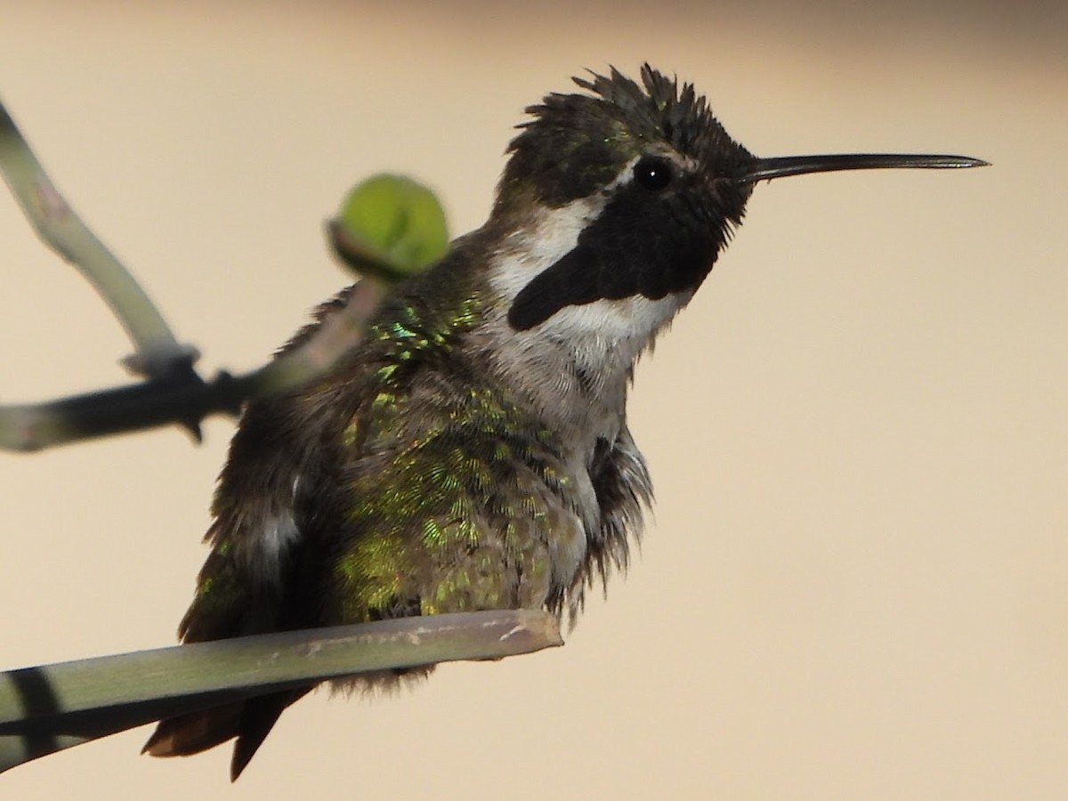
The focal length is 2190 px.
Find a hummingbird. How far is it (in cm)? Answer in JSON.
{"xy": [484, 397], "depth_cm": 16.7}
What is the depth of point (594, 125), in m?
0.174
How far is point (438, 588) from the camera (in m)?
0.159
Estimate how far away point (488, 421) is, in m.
0.167
